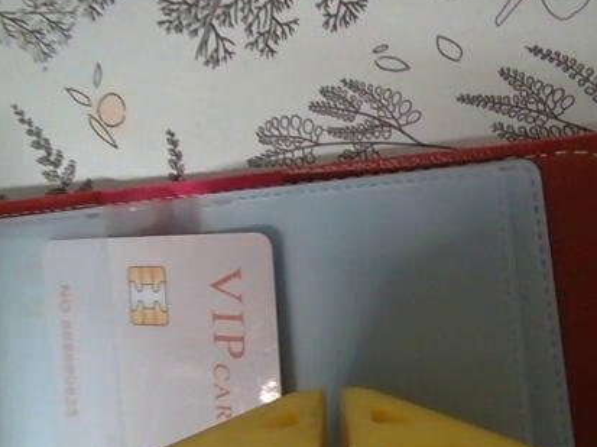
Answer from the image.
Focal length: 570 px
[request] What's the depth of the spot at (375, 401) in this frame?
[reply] The z-distance from the camera to the spot at (375, 401) is 8.4 centimeters.
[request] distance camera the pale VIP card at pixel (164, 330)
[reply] The range from the camera to the pale VIP card at pixel (164, 330) is 11.6 centimeters.
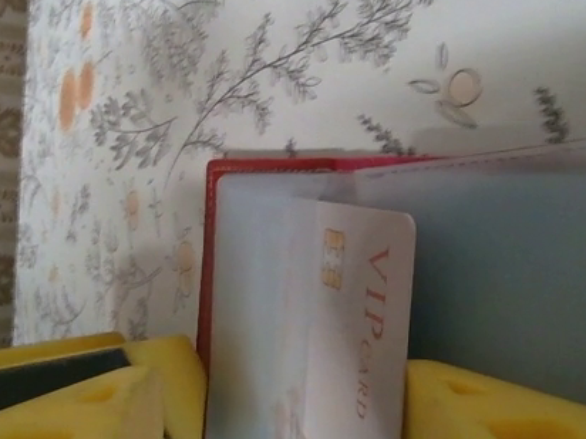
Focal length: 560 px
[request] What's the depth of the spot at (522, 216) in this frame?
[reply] The z-distance from the camera to the spot at (522, 216) is 9.0 centimeters.
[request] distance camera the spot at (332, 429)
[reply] The range from the camera to the spot at (332, 429) is 10.6 centimeters.
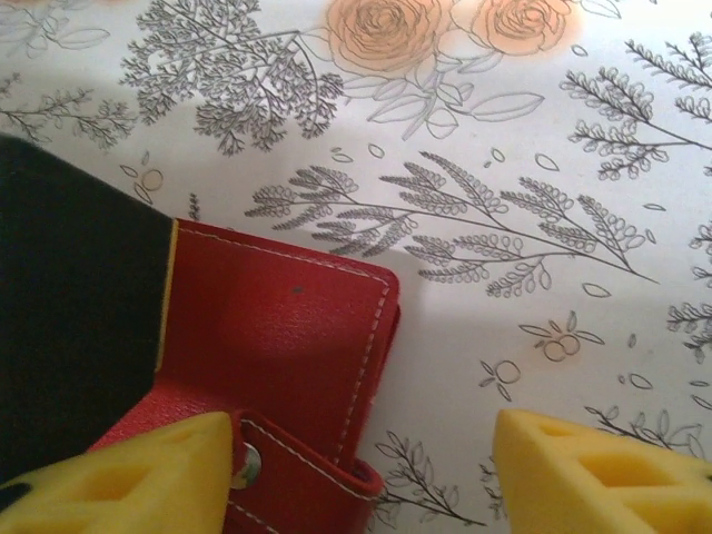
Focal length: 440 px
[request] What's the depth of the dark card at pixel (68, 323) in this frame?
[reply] The z-distance from the camera to the dark card at pixel (68, 323) is 6.6 centimeters.
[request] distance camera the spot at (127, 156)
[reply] The range from the camera to the spot at (127, 156) is 14.2 centimeters.
